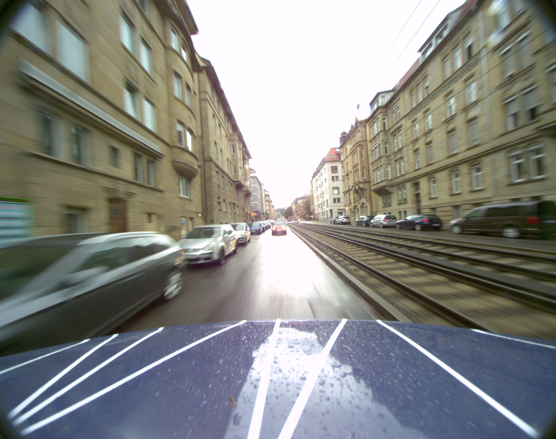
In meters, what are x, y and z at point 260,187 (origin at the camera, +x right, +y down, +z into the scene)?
(-7.01, -13.19, 74.35)

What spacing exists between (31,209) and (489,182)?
25.0 meters

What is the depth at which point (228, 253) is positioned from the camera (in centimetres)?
818

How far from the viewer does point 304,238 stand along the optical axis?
16.7 metres

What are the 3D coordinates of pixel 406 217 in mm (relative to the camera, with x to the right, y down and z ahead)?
(16565, -561, 25388)

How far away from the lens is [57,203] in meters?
5.87

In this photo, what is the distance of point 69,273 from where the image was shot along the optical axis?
222 centimetres

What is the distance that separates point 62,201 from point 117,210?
7.87 ft

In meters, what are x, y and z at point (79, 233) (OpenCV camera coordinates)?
(-6.86, 0.40, 6.72)

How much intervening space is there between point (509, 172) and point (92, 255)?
22050 mm

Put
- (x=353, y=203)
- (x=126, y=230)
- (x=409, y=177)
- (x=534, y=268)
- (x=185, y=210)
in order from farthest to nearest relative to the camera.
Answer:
1. (x=353, y=203)
2. (x=409, y=177)
3. (x=185, y=210)
4. (x=126, y=230)
5. (x=534, y=268)

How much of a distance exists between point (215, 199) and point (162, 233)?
10169 millimetres

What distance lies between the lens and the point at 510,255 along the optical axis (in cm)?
648

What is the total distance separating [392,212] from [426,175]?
7.72 m

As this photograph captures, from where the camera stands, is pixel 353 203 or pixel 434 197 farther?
pixel 353 203

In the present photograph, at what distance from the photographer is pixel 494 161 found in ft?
47.6

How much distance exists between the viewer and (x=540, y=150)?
12150 mm

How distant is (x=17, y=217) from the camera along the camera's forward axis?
16.2ft

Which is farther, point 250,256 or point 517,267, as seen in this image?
point 250,256

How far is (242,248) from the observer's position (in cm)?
1217

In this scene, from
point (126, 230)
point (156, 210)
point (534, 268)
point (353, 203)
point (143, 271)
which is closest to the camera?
point (143, 271)

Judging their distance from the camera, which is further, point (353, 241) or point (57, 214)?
point (353, 241)

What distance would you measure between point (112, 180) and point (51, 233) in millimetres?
2937
